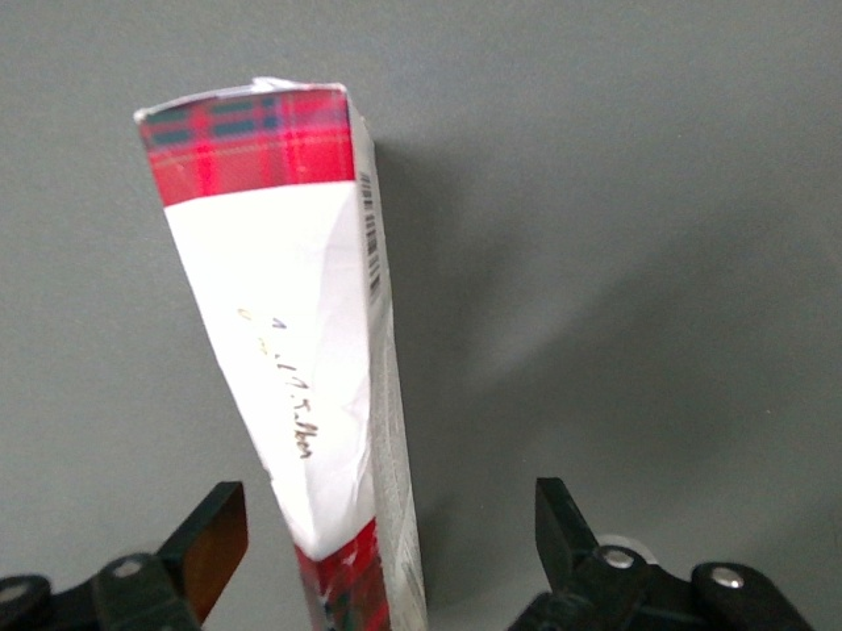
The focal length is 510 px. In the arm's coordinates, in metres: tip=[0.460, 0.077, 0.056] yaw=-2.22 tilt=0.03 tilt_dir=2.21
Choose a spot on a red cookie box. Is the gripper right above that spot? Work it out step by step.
Red cookie box: at (311, 355)
Where the gripper would land: (387, 485)
Gap right in the picture ≈ -0.009 m
Gap up in the picture ≈ 0.058 m
Picture right, in the arm's axes = (cos(yaw), sin(yaw)) = (cos(-2.22), sin(-2.22)) = (-0.605, -0.797)
Picture up, in the arm's axes = (-sin(yaw), cos(yaw)) = (0.797, -0.605)
Move = gap right × picture right + gap up × picture up = -0.009 × (-0.605, -0.797) + 0.058 × (0.797, -0.605) = (0.052, -0.028) m
New position = tip + move = (0.460, 0.077) + (0.052, -0.028) = (0.512, 0.049) m
Length of the move = √(0.052² + (-0.028)²) = 0.059 m
Lined up (within 0.02 m)? 0.059 ≥ 0.02, so no
